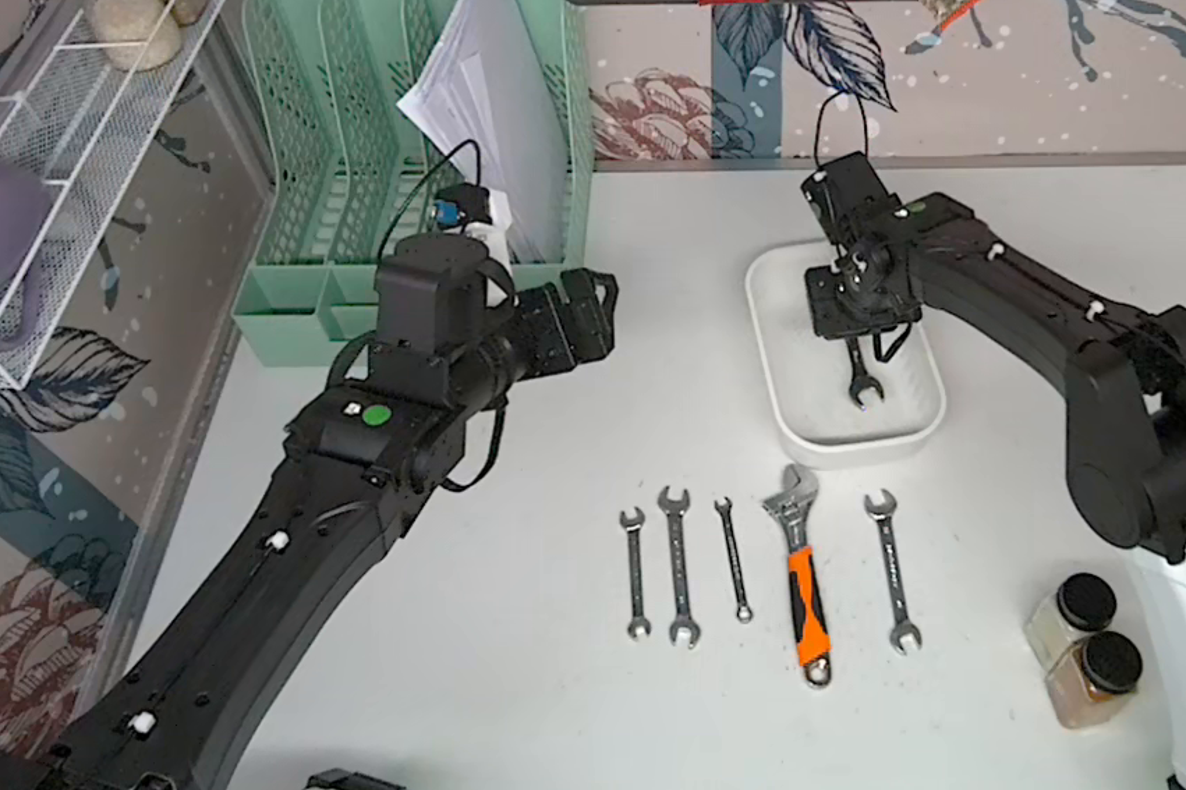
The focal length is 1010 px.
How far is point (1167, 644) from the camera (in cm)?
64.3
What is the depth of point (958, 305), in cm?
72.9
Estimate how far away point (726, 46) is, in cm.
117.8
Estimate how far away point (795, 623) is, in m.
0.873
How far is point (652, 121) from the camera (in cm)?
124.5
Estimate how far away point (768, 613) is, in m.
0.885
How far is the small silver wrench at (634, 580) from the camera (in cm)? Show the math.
True size ≈ 10.9 cm
Opposite edges: (630, 517), (638, 642)
Apparent size = √((638 − 630)² + (642 − 517)²) = 125 px
Depth = focal length × true size / apparent size = 1010 × 10.9 / 125 = 88.1 cm
